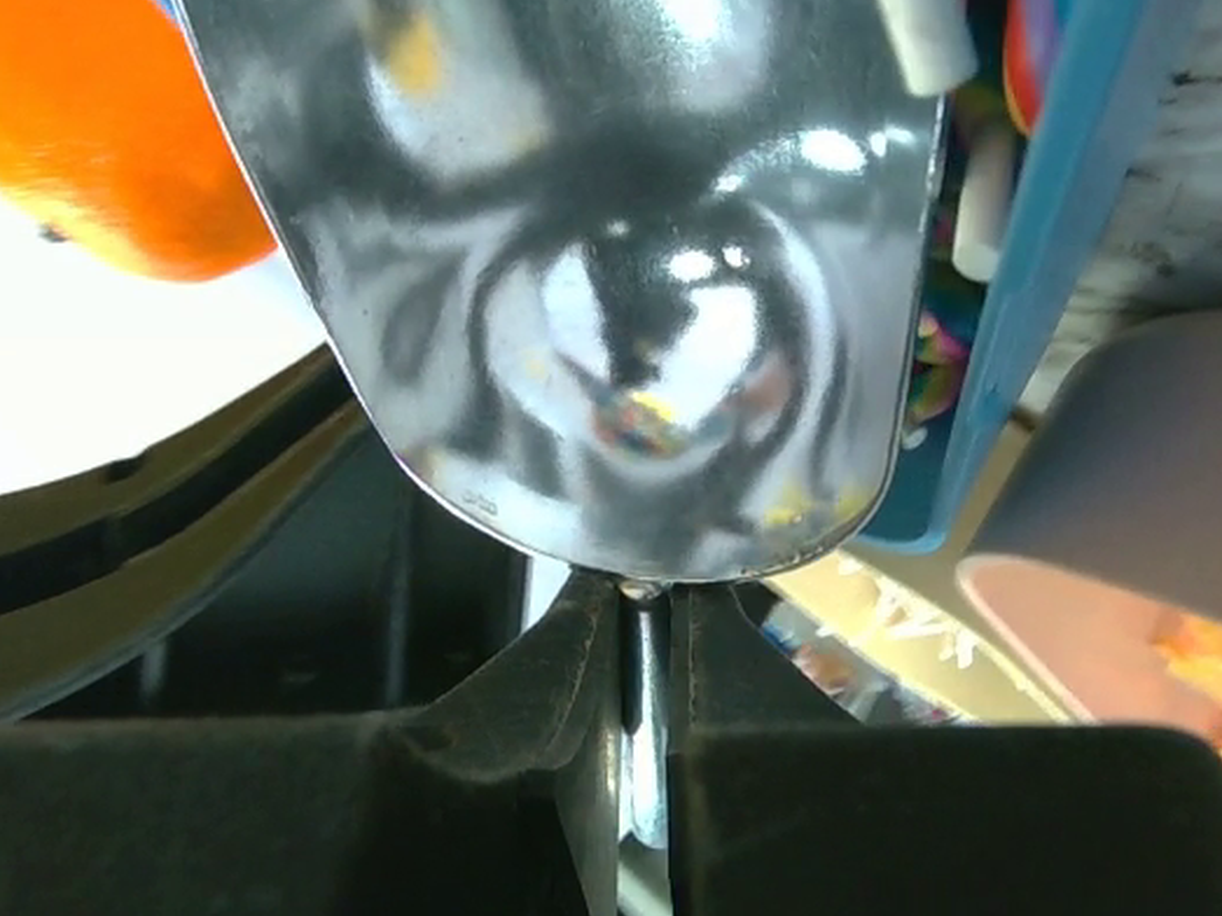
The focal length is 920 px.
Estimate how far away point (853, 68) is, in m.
0.072
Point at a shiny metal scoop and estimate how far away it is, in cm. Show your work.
Location: (582, 139)
Endpoints: (274, 225), (921, 225)
Apparent size = 921 - 274 = 647 px
Actual size ≈ 5.8 cm
Distance from the camera = focal length × actual size / apparent size = 920 × 5.8 / 647 = 8.2 cm
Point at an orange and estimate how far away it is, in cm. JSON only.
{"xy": [85, 108], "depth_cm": 17.7}
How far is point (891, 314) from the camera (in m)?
0.086
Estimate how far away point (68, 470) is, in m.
0.597
